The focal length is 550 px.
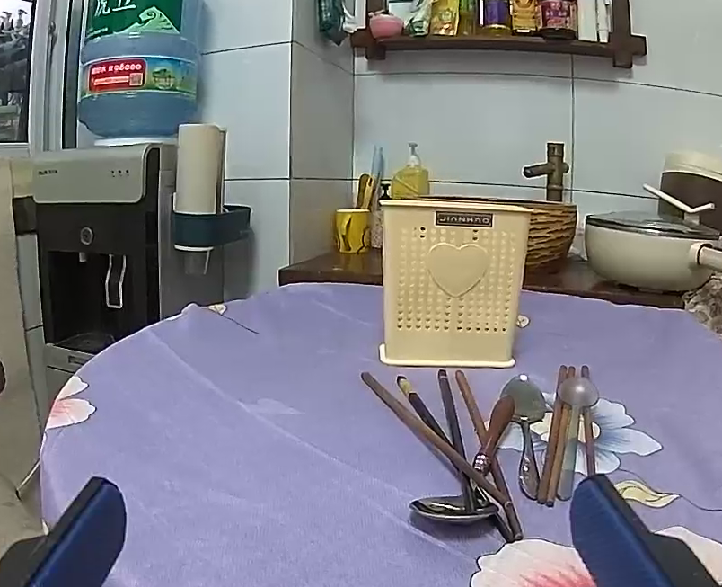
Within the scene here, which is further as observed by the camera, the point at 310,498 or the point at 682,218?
the point at 682,218

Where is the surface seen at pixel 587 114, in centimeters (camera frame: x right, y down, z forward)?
(58.6, -46.6, 129.3)

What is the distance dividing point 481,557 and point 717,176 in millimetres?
1134

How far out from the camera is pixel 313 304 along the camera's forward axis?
29.15 inches

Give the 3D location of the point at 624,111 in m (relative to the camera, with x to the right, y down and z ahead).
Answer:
(0.682, -0.477, 1.261)

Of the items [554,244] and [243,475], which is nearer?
[243,475]

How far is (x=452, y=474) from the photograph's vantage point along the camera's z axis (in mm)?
326

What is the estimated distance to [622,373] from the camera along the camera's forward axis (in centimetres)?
49.6

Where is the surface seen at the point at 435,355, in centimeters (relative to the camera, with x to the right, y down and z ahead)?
(7.2, 5.9, 52.8)

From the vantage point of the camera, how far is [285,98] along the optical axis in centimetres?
110.7

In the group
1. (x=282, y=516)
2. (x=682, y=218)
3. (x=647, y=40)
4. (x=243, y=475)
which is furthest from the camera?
(x=647, y=40)

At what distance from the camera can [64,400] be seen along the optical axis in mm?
406

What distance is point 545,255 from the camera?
1048mm

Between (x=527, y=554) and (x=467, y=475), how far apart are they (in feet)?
0.245

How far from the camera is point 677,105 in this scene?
1212 millimetres

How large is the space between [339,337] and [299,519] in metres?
0.344

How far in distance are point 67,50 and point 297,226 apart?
0.702m

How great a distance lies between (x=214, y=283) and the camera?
1177 mm

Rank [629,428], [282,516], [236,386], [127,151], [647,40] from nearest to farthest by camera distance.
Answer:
1. [282,516]
2. [629,428]
3. [236,386]
4. [127,151]
5. [647,40]

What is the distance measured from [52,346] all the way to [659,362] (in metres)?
1.113

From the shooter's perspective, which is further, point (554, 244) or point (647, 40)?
point (647, 40)

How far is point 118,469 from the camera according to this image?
30.8 cm

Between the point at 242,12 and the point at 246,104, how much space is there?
0.721 feet
